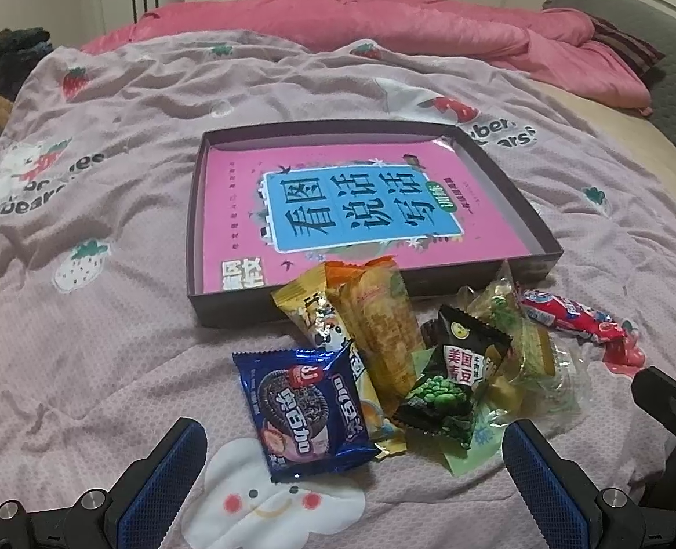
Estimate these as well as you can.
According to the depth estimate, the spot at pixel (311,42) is 62.3 centimetres from the camera.
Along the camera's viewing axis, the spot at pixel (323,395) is 16.5 centimetres out.
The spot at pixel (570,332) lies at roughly 24.2 centimetres from the camera.
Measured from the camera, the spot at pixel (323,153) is 38.2 centimetres away.
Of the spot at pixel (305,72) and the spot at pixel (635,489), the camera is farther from the spot at pixel (305,72).
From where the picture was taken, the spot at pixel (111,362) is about 19.6 centimetres away.
